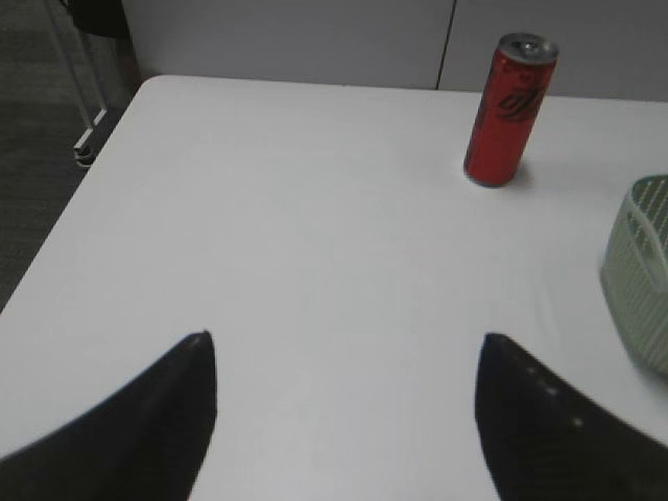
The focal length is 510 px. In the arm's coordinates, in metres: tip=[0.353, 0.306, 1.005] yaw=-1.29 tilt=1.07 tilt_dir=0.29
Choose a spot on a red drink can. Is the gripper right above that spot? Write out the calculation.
Red drink can: at (508, 110)
Spot straight below the gripper: below the image
Error right in the image: about 0.154 m
Error up in the image: about 0.343 m
Image right, in the arm's axes = (cos(yaw), sin(yaw)) = (cos(-1.29), sin(-1.29)) = (0.277, -0.961)
Image up, in the arm's axes = (-sin(yaw), cos(yaw)) = (0.961, 0.277)
Move = error right * image right + error up * image up = 0.154 * (0.277, -0.961) + 0.343 * (0.961, 0.277) = (0.372, -0.053) m
New position = tip + move = (0.353, 0.306) + (0.372, -0.053) = (0.725, 0.253) m
Length of the move = sqrt(0.372^2 + (-0.053)^2) = 0.376 m
Lined up (within 0.02 m)? 0.376 >= 0.02, so no
